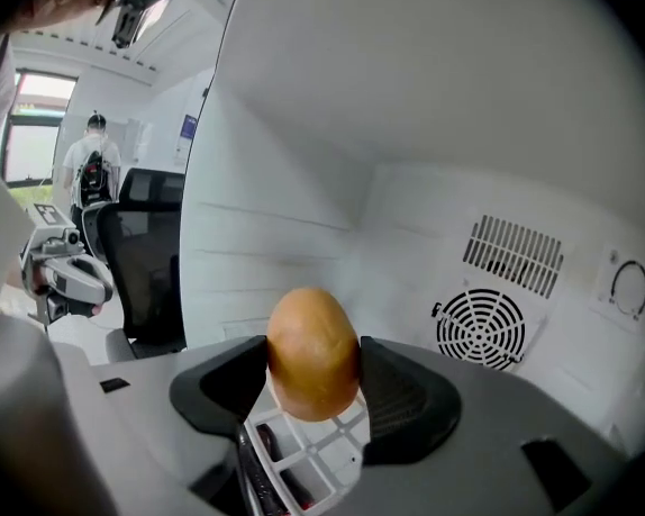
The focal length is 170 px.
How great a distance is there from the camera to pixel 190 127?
1882mm

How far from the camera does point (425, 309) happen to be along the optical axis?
6.14 inches

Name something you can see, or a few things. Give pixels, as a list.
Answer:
- white wire shelf (310, 451)
- fan vent (481, 328)

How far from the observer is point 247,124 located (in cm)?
10.9

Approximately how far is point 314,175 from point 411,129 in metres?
0.098

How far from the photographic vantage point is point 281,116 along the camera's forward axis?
0.115 metres

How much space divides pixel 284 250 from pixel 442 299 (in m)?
0.164

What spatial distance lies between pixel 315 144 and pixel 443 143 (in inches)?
4.52

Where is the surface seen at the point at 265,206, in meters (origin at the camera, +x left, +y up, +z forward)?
(0.052, 0.047, 0.147)

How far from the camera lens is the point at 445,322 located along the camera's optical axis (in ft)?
0.451

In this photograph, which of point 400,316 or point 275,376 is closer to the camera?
point 275,376

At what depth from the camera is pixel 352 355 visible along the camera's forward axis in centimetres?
8.7

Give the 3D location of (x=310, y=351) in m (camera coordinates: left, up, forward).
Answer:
(0.006, -0.048, 0.082)

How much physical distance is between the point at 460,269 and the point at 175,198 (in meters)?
0.898

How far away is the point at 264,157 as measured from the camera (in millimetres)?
129

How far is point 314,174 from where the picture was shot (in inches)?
6.34

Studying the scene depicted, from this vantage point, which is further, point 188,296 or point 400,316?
point 400,316
